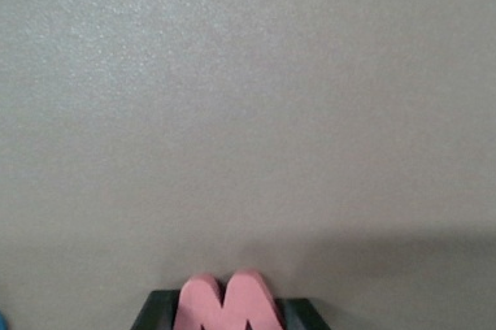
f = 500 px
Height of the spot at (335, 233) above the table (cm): 0.0
